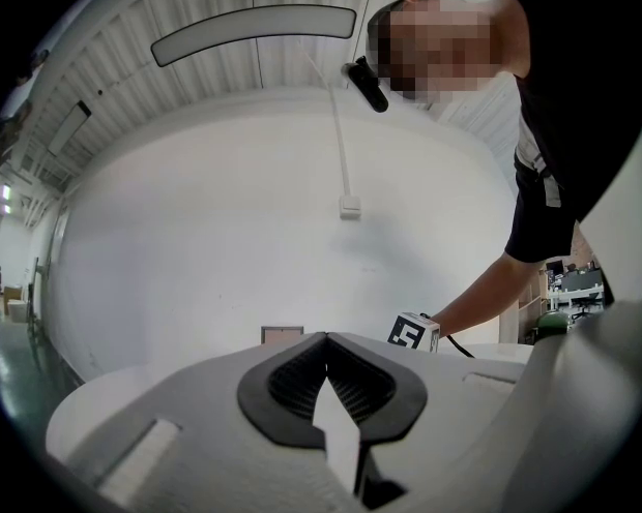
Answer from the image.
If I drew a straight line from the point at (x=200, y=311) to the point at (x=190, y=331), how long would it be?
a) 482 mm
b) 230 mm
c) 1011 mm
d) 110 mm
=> d) 110 mm
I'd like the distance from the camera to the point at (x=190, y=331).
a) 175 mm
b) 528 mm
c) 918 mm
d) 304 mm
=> b) 528 mm
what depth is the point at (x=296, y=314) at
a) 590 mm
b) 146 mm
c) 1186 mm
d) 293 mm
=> a) 590 mm
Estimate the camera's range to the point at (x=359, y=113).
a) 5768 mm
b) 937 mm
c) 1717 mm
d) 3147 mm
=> b) 937 mm
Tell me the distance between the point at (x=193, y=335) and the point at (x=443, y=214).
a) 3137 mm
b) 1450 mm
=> b) 1450 mm
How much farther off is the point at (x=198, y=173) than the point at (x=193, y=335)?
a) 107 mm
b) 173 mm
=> b) 173 mm
